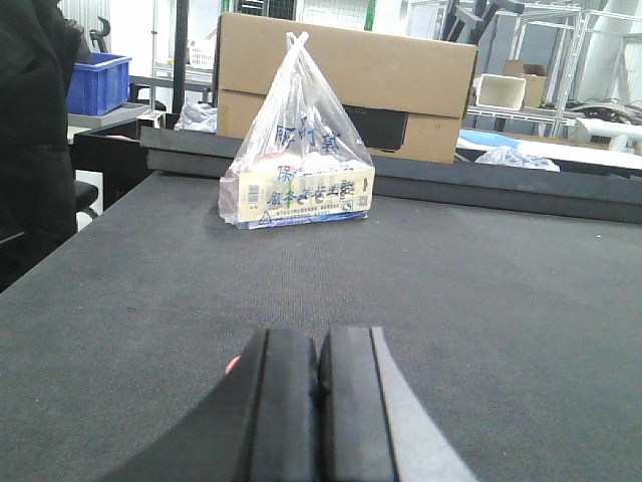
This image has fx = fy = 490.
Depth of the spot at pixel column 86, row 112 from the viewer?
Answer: 1385 mm.
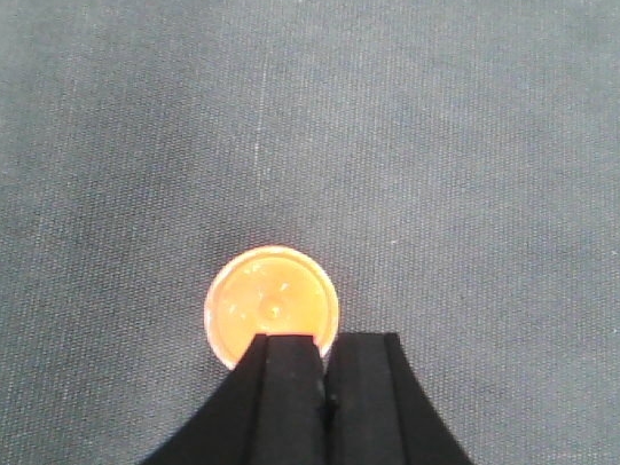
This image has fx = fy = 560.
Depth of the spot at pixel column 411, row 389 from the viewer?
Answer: 92 mm.
